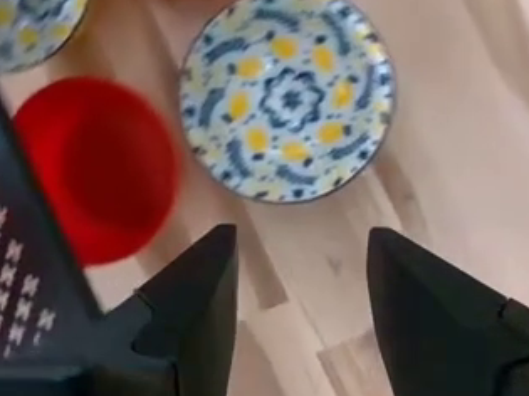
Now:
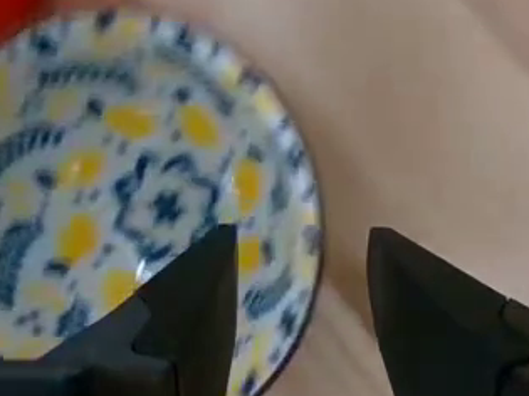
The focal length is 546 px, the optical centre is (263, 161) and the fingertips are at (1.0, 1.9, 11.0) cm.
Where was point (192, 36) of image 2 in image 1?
[351, 10]
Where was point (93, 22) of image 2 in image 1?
out of view
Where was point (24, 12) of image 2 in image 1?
out of view
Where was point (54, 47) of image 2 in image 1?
[274, 1]
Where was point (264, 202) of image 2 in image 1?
[351, 105]
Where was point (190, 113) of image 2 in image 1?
[320, 50]
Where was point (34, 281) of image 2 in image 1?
[216, 121]
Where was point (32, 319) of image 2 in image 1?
[216, 140]
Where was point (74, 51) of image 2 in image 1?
[281, 4]
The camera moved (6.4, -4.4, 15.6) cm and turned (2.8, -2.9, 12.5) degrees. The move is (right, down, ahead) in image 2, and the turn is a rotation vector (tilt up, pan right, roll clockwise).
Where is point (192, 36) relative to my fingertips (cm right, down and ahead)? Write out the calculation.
Same point in image 1: (351, 10)
Lens distortion: small
Without the rotation = (351, 10) rotated by (-2.8, 2.9, -12.5) degrees = (346, 19)
Parallax in x = 346 − 192 = 154 px
Pixels from centre = 346 − 263 = 83 px
Depth = (focal length × move right − pixels from centre × move ahead) ÷ parallax = (546 × 6.4 − 83 × 15.6) ÷ 154 = (3494.4 − 1294.8) ÷ 154 = 2199.6 ÷ 154 = 14.3 cm
Right of the camera = (x − centre x) × depth ÷ focal length = (192 − 263) × 14.3 ÷ 546 = -1.9 cm
Down from the camera = (y − centre y) × depth ÷ focal length = (36 − 161) × 14.3 ÷ 546 = -3.3 cm
From the fingertips = (right, down, depth) − fingertips = (-1.9, -3.3, 14.3) − (1.0, 1.9, 11.0) = (-2.9, -5.2, 3.3) cm
Between the fingers? no
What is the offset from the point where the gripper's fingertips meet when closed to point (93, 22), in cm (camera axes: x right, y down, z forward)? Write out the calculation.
Same point in image 1: out of view, so can't triangulate
Depth by eye ≈ 14.9 cm
Right of the camera = (x − centre x) × depth ÷ focal length = (93 − 263) × 14.9 ÷ 546 = -4.6 cm
Down from the camera = (y − centre y) × depth ÷ focal length = (22 − 161) × 14.9 ÷ 546 = -3.8 cm
From the fingertips = (right, down, depth) − fingertips = (-4.6, -3.8, 14.9) − (1.0, 1.9, 11.0) = (-5.6, -5.7, 3.9) cm
Between the fingers? no
